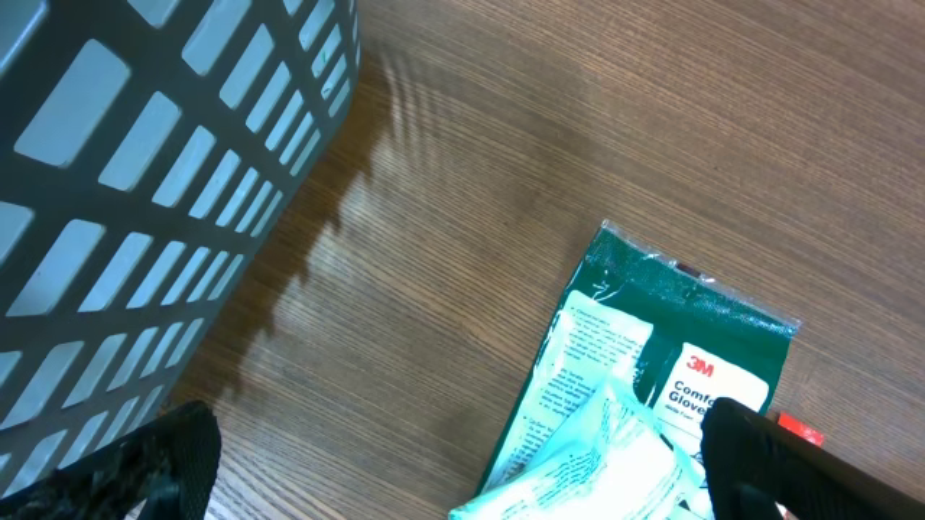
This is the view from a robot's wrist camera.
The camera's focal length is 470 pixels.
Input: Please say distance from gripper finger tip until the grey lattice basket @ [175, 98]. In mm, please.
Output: 109
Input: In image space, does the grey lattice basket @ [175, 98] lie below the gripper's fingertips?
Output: no
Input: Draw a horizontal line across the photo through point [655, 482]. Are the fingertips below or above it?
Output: above
